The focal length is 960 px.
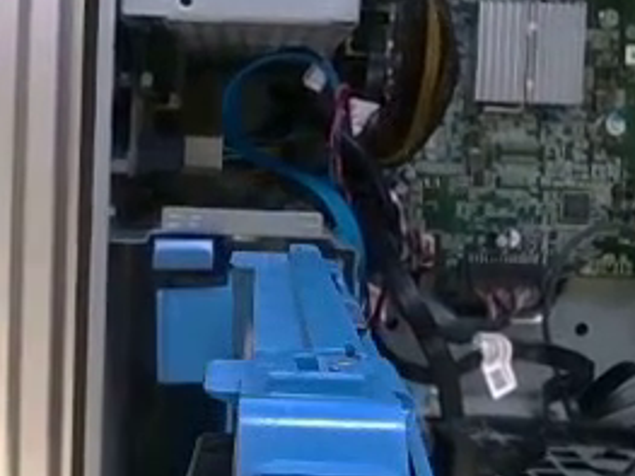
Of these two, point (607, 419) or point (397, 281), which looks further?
point (607, 419)

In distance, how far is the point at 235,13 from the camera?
0.25 meters

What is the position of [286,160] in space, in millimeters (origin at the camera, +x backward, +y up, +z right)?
(-327, 27, -11)

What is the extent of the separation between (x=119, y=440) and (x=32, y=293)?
0.409 feet

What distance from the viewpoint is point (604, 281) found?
423mm

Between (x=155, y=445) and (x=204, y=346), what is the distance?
93 mm

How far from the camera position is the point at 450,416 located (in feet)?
0.97

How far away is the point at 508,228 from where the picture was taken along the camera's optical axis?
1.331 ft

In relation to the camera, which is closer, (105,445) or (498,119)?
(105,445)

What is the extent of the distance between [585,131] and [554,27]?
45 millimetres

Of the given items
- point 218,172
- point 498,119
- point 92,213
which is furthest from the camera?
point 498,119

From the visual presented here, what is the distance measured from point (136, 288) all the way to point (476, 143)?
180 millimetres

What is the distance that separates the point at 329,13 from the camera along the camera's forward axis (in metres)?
0.25

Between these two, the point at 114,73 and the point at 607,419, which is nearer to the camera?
the point at 114,73

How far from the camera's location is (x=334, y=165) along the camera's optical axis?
12.38 inches

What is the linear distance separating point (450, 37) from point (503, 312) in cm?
13.2

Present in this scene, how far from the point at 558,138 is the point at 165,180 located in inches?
7.26

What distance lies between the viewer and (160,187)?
0.29 metres

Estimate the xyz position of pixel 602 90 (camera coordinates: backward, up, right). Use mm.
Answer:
(-402, 61, 116)

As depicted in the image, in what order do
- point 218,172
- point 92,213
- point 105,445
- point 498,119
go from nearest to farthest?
point 92,213
point 105,445
point 218,172
point 498,119

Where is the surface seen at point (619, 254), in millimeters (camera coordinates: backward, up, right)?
(-411, -6, 124)

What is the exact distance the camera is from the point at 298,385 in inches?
5.05

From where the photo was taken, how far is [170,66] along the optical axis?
289mm
